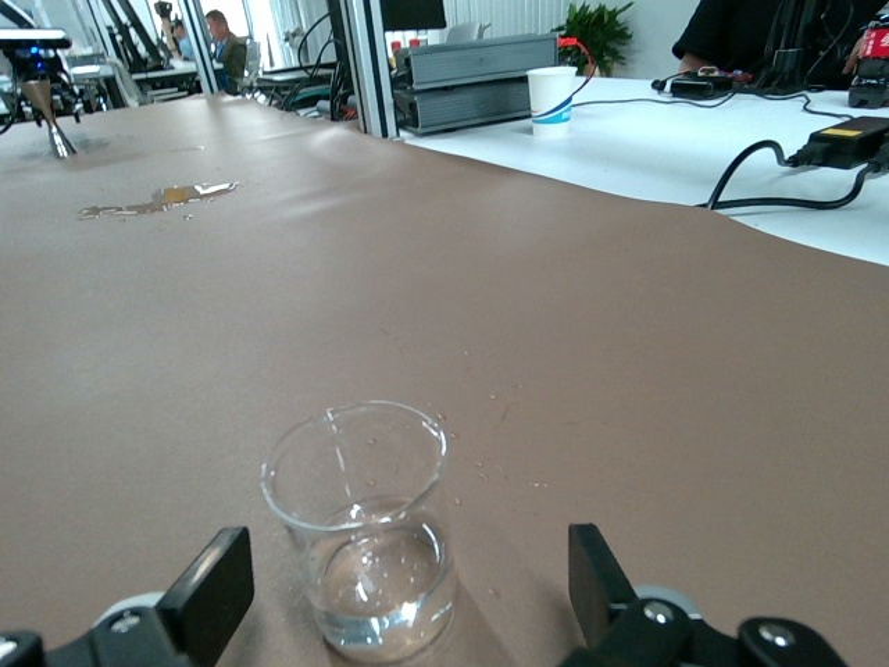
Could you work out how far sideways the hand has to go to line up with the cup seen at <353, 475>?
2.7 cm left or so.
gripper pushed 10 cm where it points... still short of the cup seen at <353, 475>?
no
